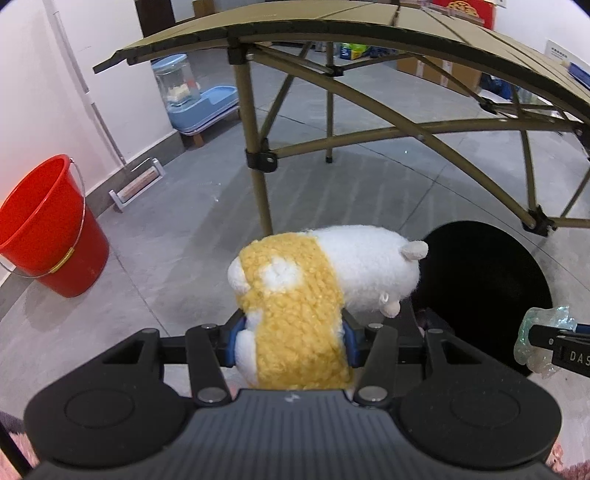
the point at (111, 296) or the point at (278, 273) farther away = point at (111, 296)
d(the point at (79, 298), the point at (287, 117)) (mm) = 983
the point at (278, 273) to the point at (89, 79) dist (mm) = 852
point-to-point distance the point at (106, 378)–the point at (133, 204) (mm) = 892
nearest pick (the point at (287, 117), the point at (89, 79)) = point at (89, 79)
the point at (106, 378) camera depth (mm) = 56
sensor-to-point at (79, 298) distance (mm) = 590
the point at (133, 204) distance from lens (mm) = 788
